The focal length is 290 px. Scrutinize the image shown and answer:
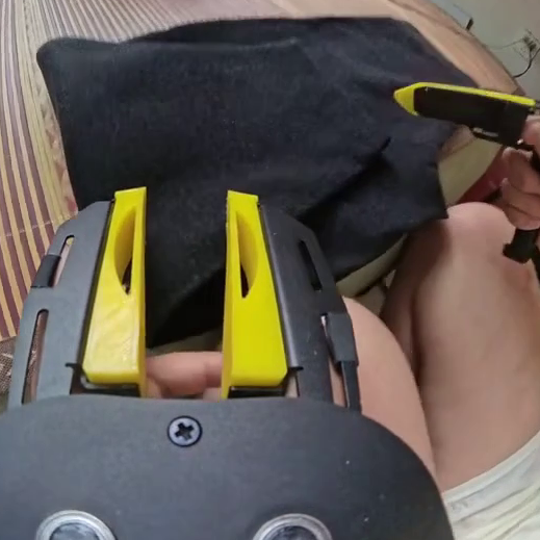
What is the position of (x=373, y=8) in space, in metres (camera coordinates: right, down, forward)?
(0.316, -0.623, 0.544)

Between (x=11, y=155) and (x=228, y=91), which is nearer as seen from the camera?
(x=11, y=155)

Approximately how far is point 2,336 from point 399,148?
0.444 metres

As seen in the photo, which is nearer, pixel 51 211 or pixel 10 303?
pixel 10 303

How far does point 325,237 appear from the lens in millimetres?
266

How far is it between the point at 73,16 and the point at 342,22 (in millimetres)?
468

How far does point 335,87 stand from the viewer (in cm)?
33.5

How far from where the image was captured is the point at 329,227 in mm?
271

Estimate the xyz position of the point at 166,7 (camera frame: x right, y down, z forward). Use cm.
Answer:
(-13.8, -40.9, 31.7)

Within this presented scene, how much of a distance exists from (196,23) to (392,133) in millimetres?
292

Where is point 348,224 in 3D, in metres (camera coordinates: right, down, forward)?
(0.075, -0.041, 0.277)

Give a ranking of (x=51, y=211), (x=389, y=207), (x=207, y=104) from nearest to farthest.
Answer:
1. (x=51, y=211)
2. (x=207, y=104)
3. (x=389, y=207)

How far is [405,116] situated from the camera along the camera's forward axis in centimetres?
36.9

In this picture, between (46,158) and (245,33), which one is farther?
(245,33)

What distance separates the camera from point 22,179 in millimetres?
183

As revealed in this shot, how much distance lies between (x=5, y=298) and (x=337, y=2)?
803 millimetres

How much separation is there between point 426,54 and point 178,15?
1.612 ft

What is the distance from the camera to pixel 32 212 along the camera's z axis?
183 millimetres

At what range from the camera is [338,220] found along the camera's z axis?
276 millimetres

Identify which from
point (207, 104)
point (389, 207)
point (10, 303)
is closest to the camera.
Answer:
point (10, 303)

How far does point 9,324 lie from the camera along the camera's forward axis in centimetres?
15.8

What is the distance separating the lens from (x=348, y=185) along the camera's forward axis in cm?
28.8

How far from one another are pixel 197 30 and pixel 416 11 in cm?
90.4
